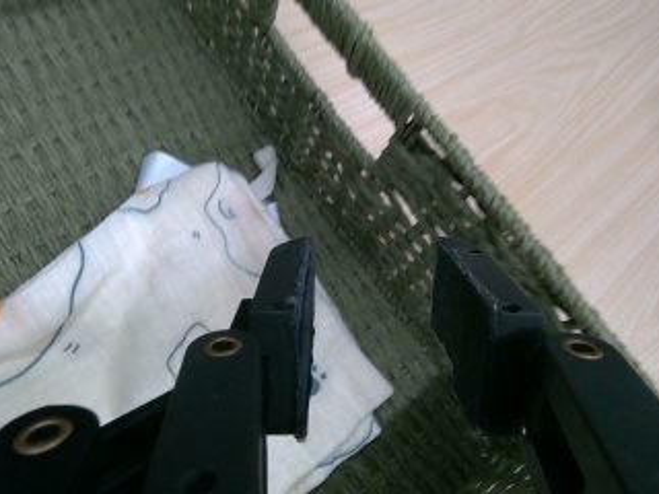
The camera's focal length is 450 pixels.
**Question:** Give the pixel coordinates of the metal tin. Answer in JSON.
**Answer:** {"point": null}

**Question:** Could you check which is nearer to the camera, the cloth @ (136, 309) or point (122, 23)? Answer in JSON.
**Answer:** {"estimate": "cloth @ (136, 309)"}

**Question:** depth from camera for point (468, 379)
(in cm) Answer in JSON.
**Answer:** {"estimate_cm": 8.4}

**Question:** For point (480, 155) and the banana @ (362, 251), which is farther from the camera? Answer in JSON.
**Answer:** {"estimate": null}

